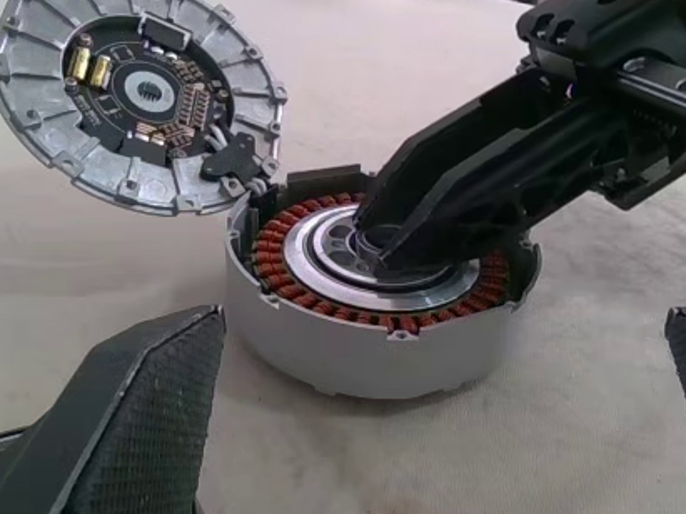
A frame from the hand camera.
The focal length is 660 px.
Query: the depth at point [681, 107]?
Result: I'd estimate 13.7 cm.
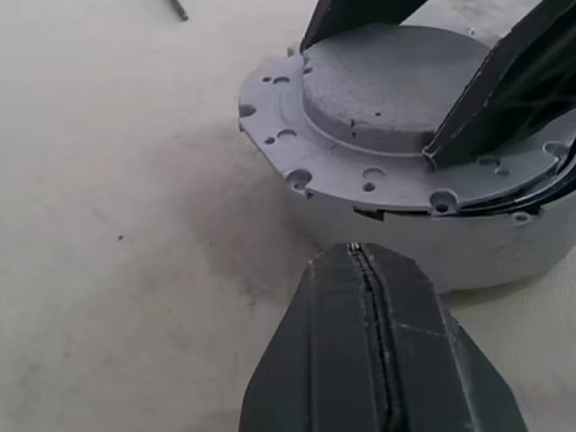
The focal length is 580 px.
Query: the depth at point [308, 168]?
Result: I'd estimate 14.7 cm.
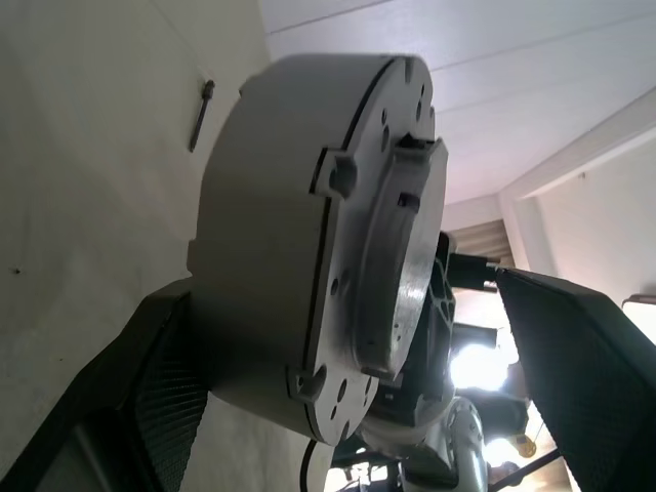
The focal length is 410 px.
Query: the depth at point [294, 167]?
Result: I'd estimate 6.4 cm.
